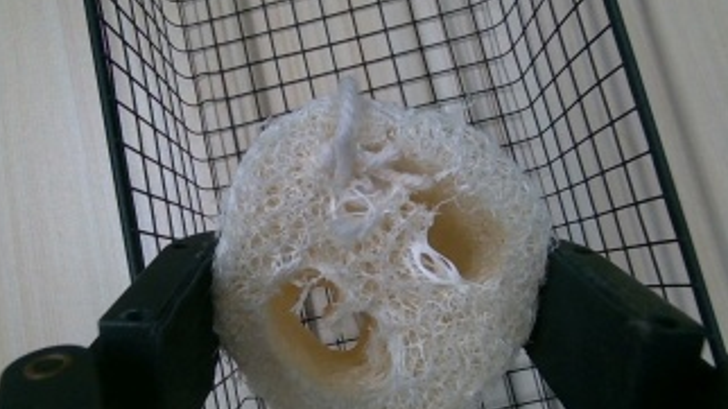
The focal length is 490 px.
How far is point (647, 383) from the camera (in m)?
0.064
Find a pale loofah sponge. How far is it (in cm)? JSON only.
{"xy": [383, 211], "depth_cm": 7.0}
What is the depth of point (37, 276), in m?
0.221
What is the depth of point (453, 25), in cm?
21.7
